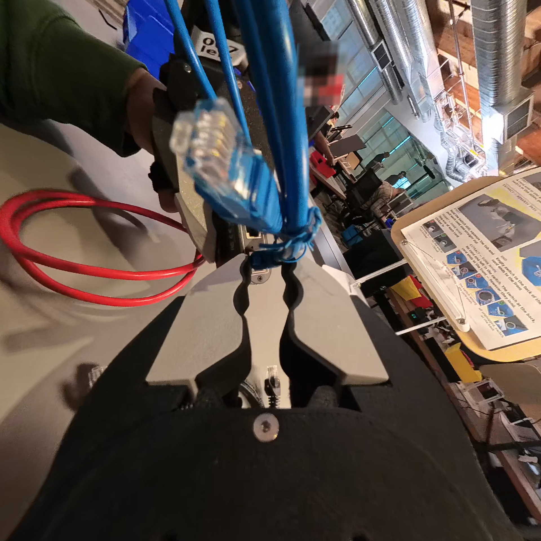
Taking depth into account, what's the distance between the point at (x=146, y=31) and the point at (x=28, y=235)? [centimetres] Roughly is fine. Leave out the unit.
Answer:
38
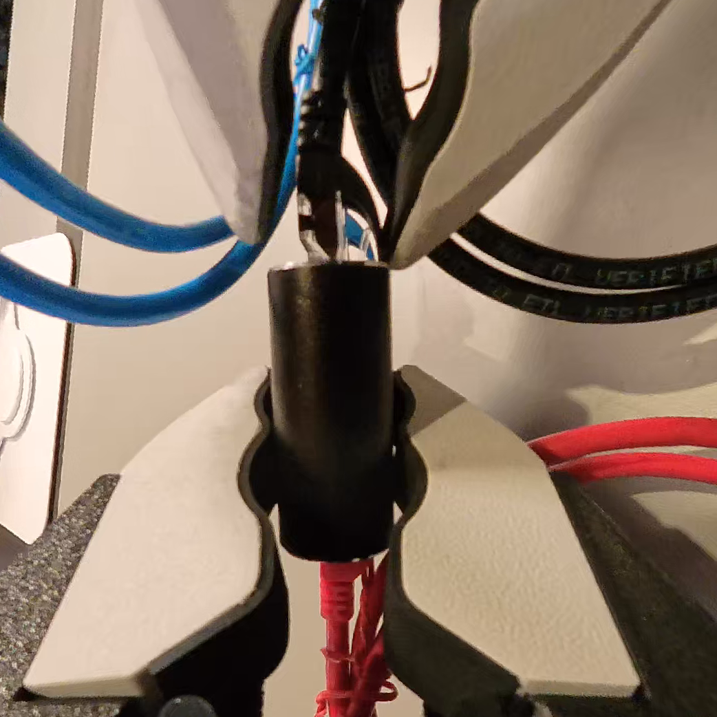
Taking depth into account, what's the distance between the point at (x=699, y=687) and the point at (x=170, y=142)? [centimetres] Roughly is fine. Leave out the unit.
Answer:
34
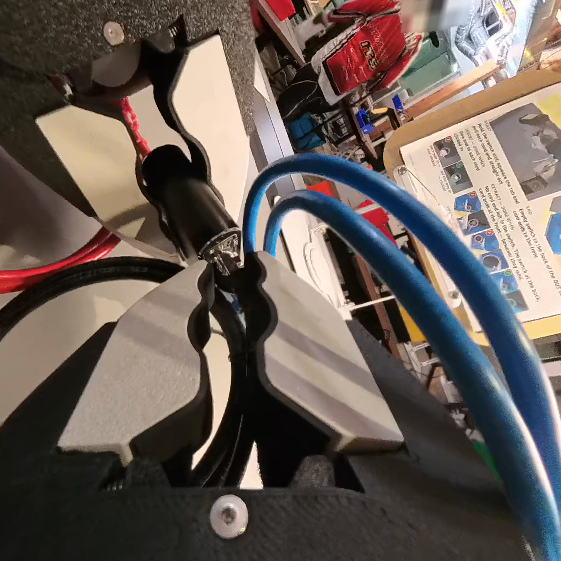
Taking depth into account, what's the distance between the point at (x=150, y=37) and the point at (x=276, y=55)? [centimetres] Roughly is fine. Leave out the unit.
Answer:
521
